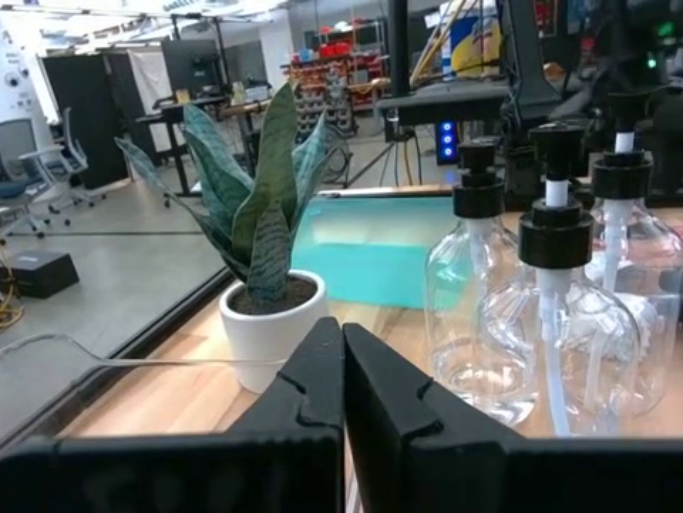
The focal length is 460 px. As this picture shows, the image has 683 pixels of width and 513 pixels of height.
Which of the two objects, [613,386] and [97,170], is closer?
[613,386]

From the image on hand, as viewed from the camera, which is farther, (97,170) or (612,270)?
(97,170)

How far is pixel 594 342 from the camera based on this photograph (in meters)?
0.23

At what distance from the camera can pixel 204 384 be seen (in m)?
0.45

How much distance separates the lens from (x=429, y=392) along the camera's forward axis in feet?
0.24

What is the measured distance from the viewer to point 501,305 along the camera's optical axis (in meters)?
0.26

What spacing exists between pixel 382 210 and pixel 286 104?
0.755 feet

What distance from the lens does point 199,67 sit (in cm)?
419.6

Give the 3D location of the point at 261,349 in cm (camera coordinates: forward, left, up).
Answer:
(39.2, 7.0, -8.0)

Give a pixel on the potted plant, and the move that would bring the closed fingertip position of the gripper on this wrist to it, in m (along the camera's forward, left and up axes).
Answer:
(258, 227), offset (0.254, 0.068, 0.043)

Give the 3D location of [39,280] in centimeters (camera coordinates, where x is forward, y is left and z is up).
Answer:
(279.9, 194.9, -15.1)

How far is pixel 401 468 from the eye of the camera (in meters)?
0.06

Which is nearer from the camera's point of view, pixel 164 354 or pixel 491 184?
pixel 491 184

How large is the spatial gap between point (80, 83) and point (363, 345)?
16.268 feet

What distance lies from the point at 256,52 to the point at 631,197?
16.005 ft

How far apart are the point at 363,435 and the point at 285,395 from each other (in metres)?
0.02

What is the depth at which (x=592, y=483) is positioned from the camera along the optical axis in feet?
0.12

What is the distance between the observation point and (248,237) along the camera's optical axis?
379mm
